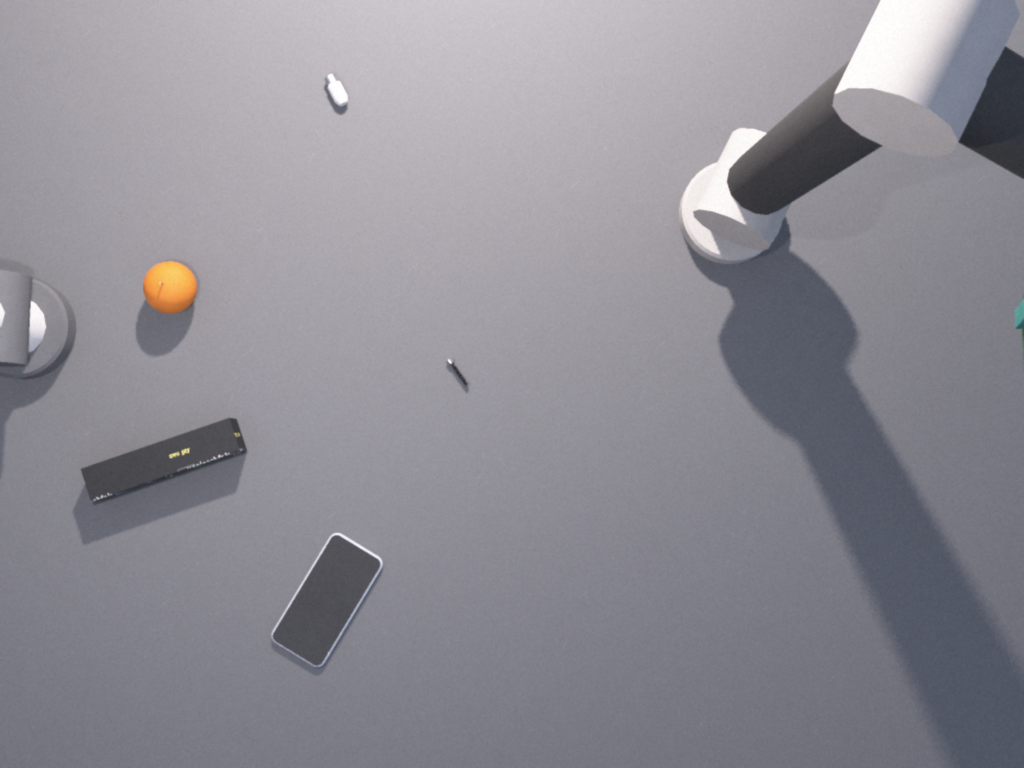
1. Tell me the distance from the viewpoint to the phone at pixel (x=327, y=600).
roughly 1.44 m
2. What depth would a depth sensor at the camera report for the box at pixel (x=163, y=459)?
roughly 1.42 m
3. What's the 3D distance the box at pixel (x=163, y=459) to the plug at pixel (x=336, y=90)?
roughly 0.53 m
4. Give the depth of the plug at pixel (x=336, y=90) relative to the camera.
roughly 1.48 m
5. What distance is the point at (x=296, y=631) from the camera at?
roughly 1.44 m
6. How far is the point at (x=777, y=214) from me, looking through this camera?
roughly 1.31 m
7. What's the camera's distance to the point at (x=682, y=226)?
roughly 1.47 m
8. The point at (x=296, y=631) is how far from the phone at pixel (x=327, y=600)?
roughly 0.06 m
